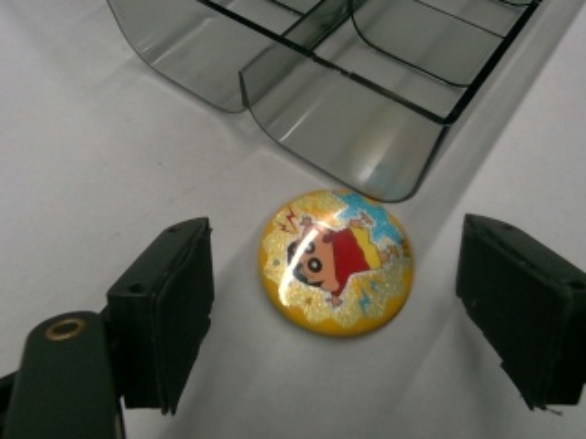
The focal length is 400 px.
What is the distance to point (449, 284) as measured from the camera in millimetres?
113

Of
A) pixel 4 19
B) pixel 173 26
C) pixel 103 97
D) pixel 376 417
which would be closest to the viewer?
pixel 376 417

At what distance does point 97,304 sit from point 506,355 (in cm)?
10.2

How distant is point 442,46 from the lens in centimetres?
15.8

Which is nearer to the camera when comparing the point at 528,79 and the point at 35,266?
the point at 35,266

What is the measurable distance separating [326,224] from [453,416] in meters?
0.059

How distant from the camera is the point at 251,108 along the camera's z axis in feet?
0.421

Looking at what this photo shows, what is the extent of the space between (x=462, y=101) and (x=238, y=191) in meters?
0.071

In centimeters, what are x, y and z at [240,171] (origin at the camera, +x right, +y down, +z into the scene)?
(-1.7, -1.6, 13.2)

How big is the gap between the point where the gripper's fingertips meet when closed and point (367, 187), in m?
0.023

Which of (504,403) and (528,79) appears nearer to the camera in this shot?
(504,403)

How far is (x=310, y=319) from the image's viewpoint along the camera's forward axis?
10.4cm

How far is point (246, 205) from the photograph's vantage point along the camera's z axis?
0.413 feet

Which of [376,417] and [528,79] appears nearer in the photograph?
[376,417]

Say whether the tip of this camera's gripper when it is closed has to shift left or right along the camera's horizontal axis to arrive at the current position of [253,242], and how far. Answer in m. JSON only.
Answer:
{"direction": "left", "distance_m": 0.022}

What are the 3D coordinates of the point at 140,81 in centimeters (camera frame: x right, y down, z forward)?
(-5.8, -5.3, 15.2)

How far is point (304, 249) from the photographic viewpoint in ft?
0.367

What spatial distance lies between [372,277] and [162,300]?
62 millimetres

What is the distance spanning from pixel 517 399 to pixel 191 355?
0.082m

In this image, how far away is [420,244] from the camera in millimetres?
119

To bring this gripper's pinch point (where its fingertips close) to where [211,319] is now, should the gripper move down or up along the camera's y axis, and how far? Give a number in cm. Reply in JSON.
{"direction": "down", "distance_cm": 2.0}

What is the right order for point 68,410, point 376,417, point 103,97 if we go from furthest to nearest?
point 103,97 > point 376,417 > point 68,410

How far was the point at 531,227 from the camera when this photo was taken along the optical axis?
122 millimetres

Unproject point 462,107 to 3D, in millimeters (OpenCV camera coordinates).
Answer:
(36, -24, 84)

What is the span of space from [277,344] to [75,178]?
8.6 centimetres

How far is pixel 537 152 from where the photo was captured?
0.442ft

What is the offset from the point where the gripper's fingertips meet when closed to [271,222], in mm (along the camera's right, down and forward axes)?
(-16, -7, 3)
